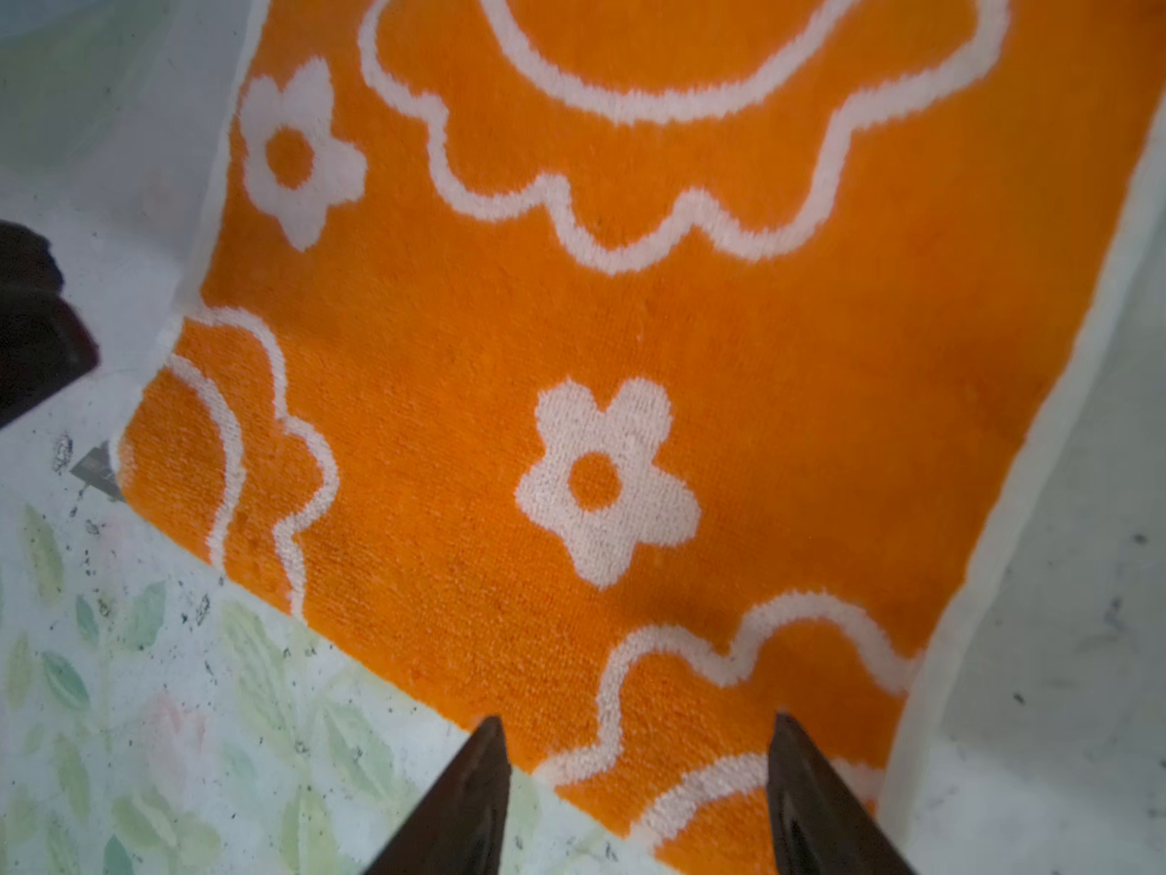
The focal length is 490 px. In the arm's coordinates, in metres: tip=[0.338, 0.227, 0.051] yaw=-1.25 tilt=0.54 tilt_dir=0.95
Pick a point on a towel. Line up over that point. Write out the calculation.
Towel: at (648, 289)
Where the gripper would land: (672, 673)
Offset right in the image ≈ -0.006 m
Offset up in the image ≈ 0.089 m
Image right, in the arm's axes = (cos(yaw), sin(yaw)) = (cos(-1.25), sin(-1.25)) = (0.315, -0.949)
Image up, in the arm's axes = (-sin(yaw), cos(yaw)) = (0.949, 0.315)
Move = offset right × image right + offset up × image up = -0.006 × (0.315, -0.949) + 0.089 × (0.949, 0.315) = (0.083, 0.034) m
Goal = tip + move = (0.338, 0.227) + (0.083, 0.034) = (0.421, 0.261) m
Length of the move = √(0.083² + 0.034²) = 0.090 m
Lined up before the move (within 0.02 m)? 0.090 ≥ 0.02, so no
